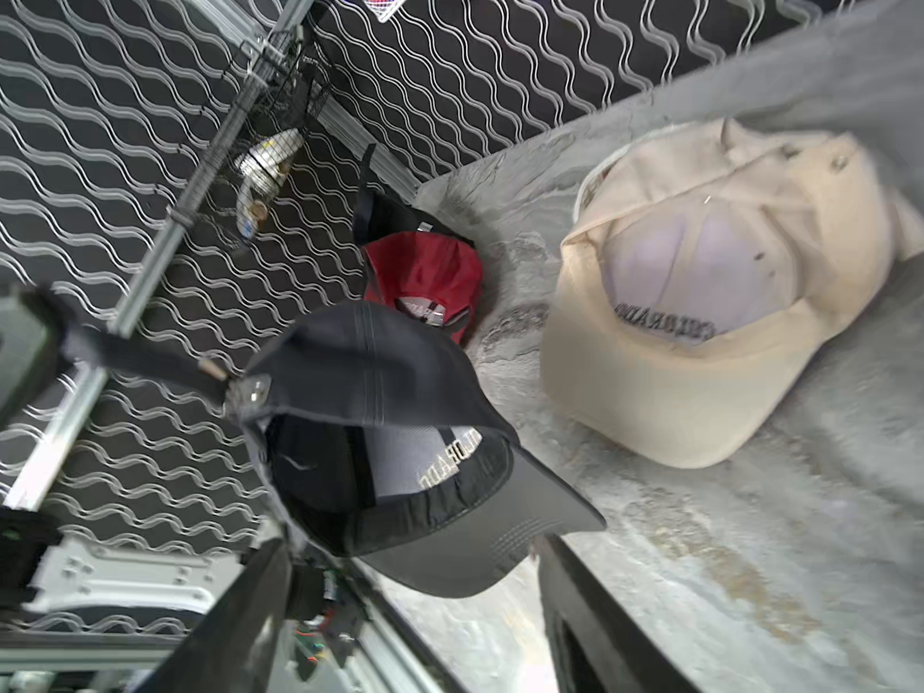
Compared with the jaws, the cap at (731, 246) is off to the right.
The TCP, moving up or down in the tool frame to center on the cap at (731, 246), needs to go 6 mm up.
